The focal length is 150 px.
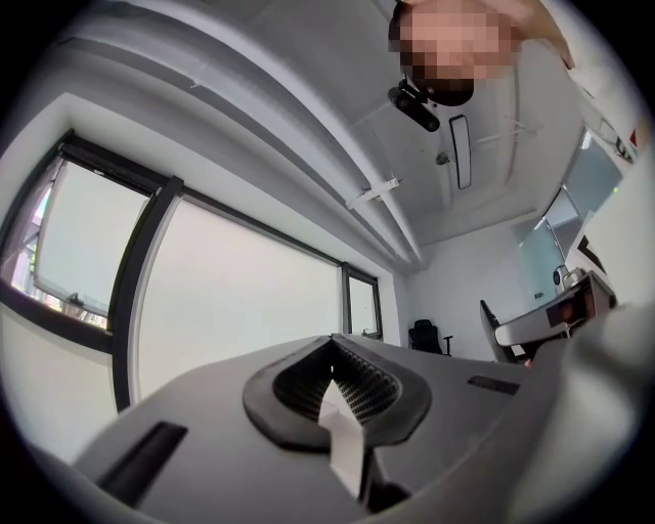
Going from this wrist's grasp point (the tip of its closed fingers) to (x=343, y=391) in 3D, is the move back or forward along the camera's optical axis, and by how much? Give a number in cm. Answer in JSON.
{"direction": "back", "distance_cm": 3.4}

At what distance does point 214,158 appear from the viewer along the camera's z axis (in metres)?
0.578

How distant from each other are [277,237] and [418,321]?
269.1 cm

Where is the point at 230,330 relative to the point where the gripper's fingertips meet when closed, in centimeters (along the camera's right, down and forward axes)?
(-57.9, 35.0, 65.7)

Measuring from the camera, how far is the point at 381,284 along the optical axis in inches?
91.98

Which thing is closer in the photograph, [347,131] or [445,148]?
[347,131]

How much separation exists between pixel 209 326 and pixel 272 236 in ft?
2.468

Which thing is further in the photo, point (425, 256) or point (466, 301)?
point (425, 256)

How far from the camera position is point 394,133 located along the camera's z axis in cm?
163.0

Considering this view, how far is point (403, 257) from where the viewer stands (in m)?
2.189

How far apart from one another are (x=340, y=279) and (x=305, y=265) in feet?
1.638

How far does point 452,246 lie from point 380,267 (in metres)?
1.918

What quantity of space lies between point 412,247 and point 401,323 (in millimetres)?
1175

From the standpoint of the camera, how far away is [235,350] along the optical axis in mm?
748

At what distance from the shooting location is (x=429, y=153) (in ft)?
5.973

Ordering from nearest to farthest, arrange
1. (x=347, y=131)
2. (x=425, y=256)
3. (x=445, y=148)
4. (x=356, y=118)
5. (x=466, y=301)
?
(x=347, y=131)
(x=356, y=118)
(x=445, y=148)
(x=466, y=301)
(x=425, y=256)

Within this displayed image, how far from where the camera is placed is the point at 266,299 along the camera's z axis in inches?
39.83

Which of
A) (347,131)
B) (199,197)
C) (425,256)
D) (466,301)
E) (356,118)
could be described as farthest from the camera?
(425,256)

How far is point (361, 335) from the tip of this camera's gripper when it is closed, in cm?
192.6

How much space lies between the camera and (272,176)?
0.871 m

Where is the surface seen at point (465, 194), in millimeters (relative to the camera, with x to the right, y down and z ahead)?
(2911, -1414, 2519)

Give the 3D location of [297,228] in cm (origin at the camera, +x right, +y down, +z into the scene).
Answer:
(-24.0, -24.5, 114.5)

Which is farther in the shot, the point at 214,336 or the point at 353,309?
the point at 353,309

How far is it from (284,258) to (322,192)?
60.5 cm

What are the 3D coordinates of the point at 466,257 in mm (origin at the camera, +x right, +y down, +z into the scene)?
(2586, -67, 2351)

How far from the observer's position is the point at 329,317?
1.461 metres

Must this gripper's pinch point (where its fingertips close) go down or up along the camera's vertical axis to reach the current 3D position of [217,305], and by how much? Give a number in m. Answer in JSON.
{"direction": "down", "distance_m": 0.201}
